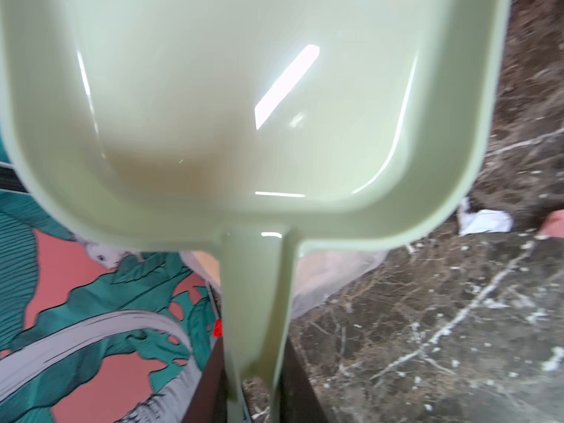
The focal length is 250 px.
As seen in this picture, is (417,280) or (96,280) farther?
(96,280)

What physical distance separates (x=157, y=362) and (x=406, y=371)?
0.441 meters

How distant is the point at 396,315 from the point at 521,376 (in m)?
0.136

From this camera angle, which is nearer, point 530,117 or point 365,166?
point 365,166

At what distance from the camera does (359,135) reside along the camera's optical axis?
0.249ft

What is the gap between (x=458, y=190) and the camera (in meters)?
0.066

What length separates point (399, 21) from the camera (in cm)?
6.7

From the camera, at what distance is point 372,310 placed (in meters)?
0.429

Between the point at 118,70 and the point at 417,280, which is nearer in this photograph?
the point at 118,70

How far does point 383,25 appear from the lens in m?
0.067

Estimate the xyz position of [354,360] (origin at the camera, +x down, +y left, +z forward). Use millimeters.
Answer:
(229, -116, 431)

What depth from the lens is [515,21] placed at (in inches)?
15.37

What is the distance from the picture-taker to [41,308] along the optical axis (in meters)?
0.371

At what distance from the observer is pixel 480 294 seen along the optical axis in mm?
366

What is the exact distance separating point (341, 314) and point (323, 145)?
0.431 meters

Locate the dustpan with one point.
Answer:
(243,108)

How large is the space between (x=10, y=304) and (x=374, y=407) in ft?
1.930

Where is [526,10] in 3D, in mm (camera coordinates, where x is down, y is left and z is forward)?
(-262, -338, 386)
